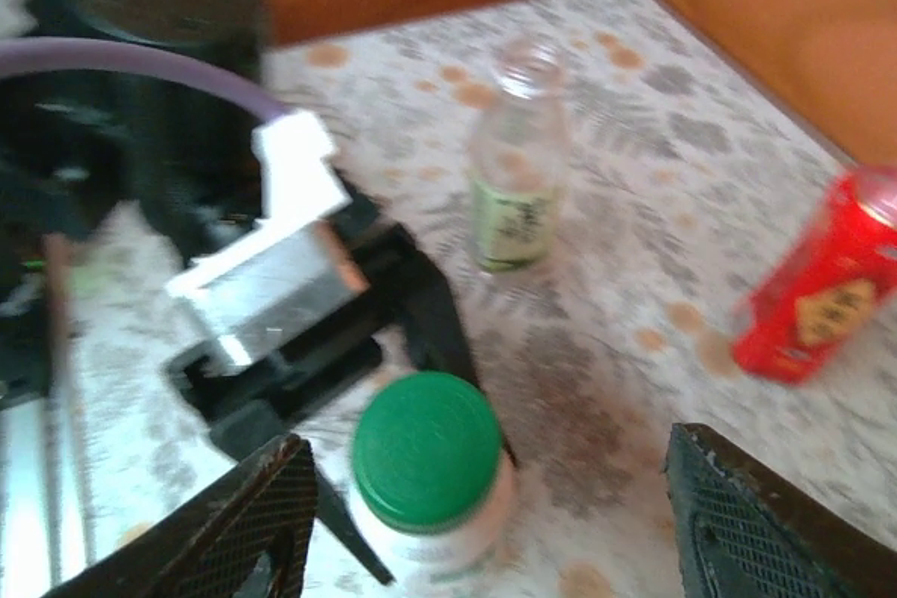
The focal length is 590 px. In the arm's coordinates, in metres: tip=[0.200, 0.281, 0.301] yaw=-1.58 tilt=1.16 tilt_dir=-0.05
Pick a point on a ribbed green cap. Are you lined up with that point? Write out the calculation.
Ribbed green cap: at (428, 434)
Going straight down, the gripper lands: below the picture
Gap right in the picture ≈ -0.011 m
Gap up in the picture ≈ 0.023 m
Picture right, in the arm's axes = (cos(yaw), sin(yaw)) = (cos(-1.58), sin(-1.58)) = (-0.009, -1.000)
Picture up, in the arm's axes = (-sin(yaw), cos(yaw)) = (1.000, -0.009)
Move = gap right · picture right + gap up · picture up = -0.011 · (-0.009, -1.000) + 0.023 · (1.000, -0.009) = (0.023, 0.011) m
Goal = tip + move = (0.200, 0.281) + (0.023, 0.011) = (0.223, 0.292) m
Length of the move = √(0.023² + 0.011²) = 0.025 m
Lined up (within 0.02 m)? 0.025 ≥ 0.02, so no
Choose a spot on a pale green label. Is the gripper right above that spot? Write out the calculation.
Pale green label: at (512, 222)
Going straight down, the gripper lands: below the picture
Gap right in the picture ≈ 0.037 m
Gap up in the picture ≈ 0.238 m
Picture right, in the arm's axes = (cos(yaw), sin(yaw)) = (cos(-1.58), sin(-1.58)) = (-0.009, -1.000)
Picture up, in the arm's axes = (-sin(yaw), cos(yaw)) = (1.000, -0.009)
Move = gap right · picture right + gap up · picture up = 0.037 · (-0.009, -1.000) + 0.238 · (1.000, -0.009) = (0.238, -0.039) m
Goal = tip + move = (0.200, 0.281) + (0.238, -0.039) = (0.438, 0.242) m
Length of the move = √(0.238² + (-0.039)²) = 0.241 m
Lined up (within 0.02 m)? 0.241 ≥ 0.02, so no
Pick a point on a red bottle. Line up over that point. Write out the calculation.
Red bottle: at (888, 219)
Going straight down, the gripper lands: below the picture
Gap right in the picture ≈ 0.224 m
Gap up in the picture ≈ 0.175 m
Picture right, in the arm's axes = (cos(yaw), sin(yaw)) = (cos(-1.58), sin(-1.58)) = (-0.009, -1.000)
Picture up, in the arm's axes = (-sin(yaw), cos(yaw)) = (1.000, -0.009)
Move = gap right · picture right + gap up · picture up = 0.224 · (-0.009, -1.000) + 0.175 · (1.000, -0.009) = (0.173, -0.226) m
Goal = tip + move = (0.200, 0.281) + (0.173, -0.226) = (0.373, 0.055) m
Length of the move = √(0.173² + (-0.226)²) = 0.285 m
Lined up already (within 0.02 m)? 0.285 ≥ 0.02, so no
